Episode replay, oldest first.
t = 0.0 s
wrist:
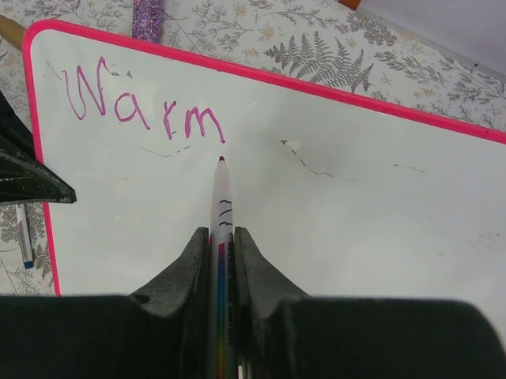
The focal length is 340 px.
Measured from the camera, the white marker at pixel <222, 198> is 162 millimetres away.
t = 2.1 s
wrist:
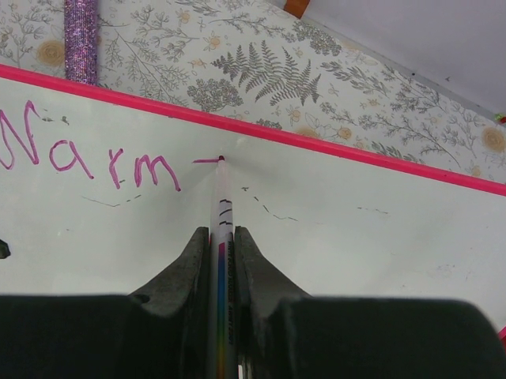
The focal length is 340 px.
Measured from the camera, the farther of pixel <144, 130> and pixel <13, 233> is pixel <13, 233>.
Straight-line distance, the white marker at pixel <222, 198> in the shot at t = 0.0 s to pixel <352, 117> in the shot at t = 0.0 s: 104 millimetres.
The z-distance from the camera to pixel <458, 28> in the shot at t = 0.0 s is 516 millimetres.
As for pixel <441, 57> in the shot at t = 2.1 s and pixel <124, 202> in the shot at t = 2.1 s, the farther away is pixel <441, 57> in the shot at t = 2.1 s.
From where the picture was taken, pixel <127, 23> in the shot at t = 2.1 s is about 464 millimetres away.
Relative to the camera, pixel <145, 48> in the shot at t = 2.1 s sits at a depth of 460 millimetres.
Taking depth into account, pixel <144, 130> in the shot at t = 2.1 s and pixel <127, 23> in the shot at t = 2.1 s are 355 millimetres apart.
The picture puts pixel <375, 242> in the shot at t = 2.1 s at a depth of 231 millimetres.
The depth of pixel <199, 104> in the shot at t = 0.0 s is 226 millimetres.
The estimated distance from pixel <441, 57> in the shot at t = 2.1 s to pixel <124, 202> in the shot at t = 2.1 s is 512 millimetres.
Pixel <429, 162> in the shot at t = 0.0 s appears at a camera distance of 223 millimetres.
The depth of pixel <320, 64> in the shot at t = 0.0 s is 504 millimetres.
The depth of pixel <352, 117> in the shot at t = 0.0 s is 215 millimetres.
